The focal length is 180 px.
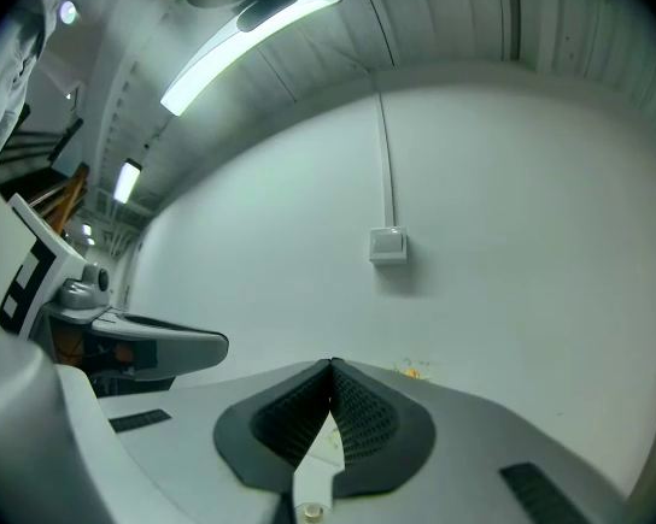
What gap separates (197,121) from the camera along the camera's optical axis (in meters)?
1.115

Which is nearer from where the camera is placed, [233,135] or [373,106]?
[373,106]

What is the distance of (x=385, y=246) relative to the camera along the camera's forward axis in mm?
403

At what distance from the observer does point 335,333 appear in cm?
43.7

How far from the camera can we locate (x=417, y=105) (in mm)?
560

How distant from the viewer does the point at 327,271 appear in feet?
1.647

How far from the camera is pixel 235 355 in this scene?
566mm

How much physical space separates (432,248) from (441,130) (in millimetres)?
447

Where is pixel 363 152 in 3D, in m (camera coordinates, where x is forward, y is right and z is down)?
(0.589, 0.125, -0.393)

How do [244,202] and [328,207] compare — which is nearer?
[328,207]

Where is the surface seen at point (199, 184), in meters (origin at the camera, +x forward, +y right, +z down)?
(1.296, -1.079, -0.644)

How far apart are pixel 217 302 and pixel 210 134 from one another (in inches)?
60.21

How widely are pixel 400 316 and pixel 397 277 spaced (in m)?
0.090

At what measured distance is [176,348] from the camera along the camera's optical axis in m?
0.084

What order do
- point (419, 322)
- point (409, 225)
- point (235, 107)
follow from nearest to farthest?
point (419, 322) → point (409, 225) → point (235, 107)

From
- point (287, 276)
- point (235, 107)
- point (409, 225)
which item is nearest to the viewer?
point (409, 225)

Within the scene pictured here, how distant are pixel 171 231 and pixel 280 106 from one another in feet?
4.390

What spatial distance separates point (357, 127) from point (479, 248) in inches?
25.73

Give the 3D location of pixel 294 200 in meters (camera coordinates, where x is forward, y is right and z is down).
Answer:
(0.658, -0.124, -0.229)

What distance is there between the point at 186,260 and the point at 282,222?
784 mm

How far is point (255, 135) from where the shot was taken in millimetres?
1098

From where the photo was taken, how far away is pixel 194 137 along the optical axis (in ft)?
4.191

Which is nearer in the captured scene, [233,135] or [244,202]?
[244,202]
